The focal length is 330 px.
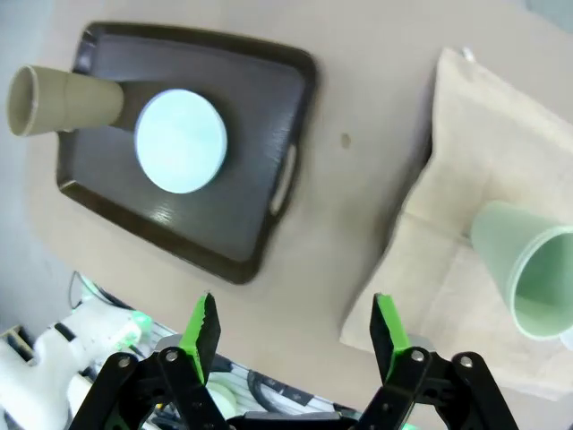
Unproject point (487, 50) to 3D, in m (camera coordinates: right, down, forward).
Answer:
(0.218, -0.189, 0.279)

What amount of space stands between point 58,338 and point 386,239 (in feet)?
2.084

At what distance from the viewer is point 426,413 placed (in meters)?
0.406

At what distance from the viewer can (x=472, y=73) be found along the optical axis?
0.954ft

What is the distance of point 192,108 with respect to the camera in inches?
12.84

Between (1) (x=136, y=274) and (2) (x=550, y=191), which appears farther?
(1) (x=136, y=274)

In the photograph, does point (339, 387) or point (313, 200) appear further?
point (339, 387)

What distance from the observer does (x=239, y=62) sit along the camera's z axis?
0.352 m

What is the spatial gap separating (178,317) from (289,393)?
0.309 metres

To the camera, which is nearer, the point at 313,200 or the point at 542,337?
the point at 542,337

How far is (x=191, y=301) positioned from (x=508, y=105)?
48.9cm

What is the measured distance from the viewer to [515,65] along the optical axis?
0.274m

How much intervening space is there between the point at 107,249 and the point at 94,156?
0.156 meters

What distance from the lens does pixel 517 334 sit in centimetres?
33.5

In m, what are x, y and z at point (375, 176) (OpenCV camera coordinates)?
(0.094, -0.049, 0.350)

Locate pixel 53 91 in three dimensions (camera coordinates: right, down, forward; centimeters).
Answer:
(-26.1, -14.3, 27.0)

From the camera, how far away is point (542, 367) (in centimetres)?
32.5

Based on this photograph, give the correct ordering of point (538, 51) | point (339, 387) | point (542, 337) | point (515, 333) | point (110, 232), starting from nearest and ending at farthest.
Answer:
1. point (542, 337)
2. point (538, 51)
3. point (515, 333)
4. point (339, 387)
5. point (110, 232)

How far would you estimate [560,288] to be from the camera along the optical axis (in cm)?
19.5

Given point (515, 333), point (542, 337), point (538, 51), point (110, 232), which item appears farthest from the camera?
point (110, 232)

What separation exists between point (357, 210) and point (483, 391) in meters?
0.295

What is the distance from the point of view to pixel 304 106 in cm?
33.9

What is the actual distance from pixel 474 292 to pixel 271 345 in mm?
283
